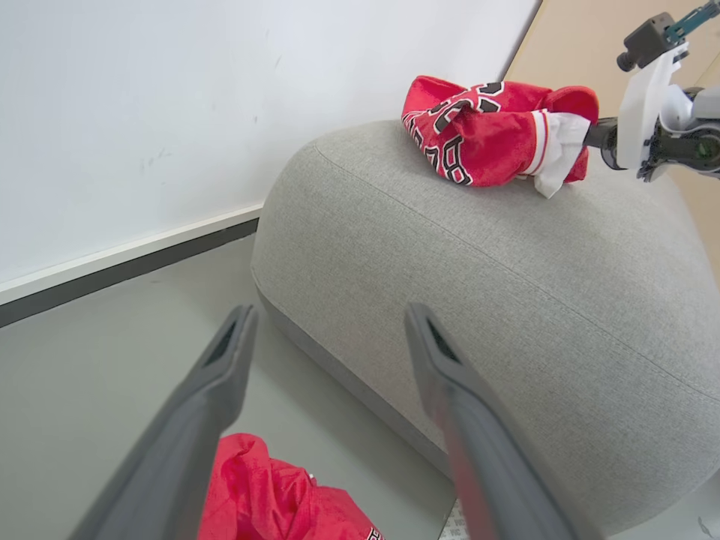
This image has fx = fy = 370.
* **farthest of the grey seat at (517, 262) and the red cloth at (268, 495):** the grey seat
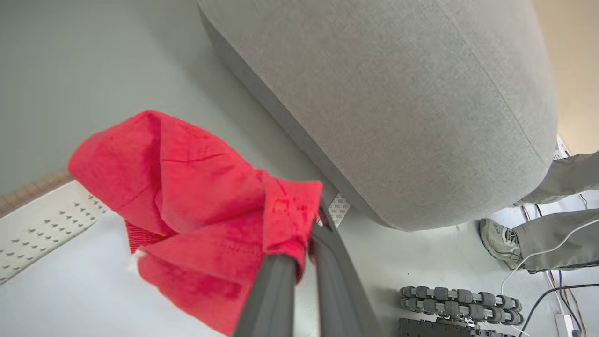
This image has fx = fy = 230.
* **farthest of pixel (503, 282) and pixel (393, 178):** pixel (503, 282)
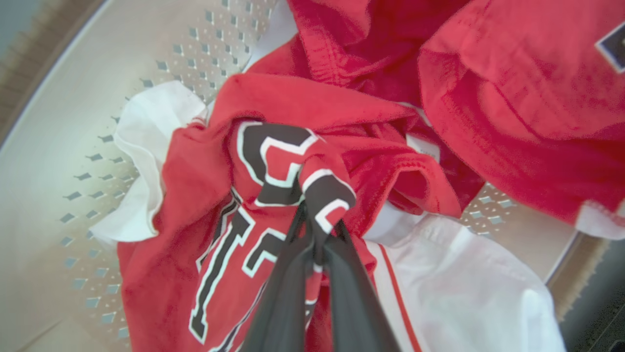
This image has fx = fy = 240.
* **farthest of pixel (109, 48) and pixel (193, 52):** pixel (193, 52)
